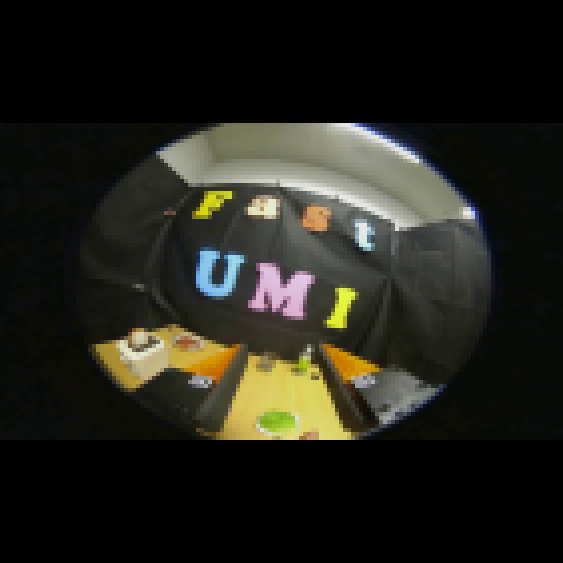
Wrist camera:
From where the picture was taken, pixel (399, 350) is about 63.2 centimeters away.
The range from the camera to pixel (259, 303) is 82.4 centimeters.
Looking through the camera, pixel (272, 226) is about 84.5 centimeters away.
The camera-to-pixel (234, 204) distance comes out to 84.9 centimeters.
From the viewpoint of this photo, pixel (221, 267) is 82.8 centimeters away.
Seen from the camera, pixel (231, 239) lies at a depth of 83.7 centimeters.
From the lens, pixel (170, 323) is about 81.6 centimeters away.
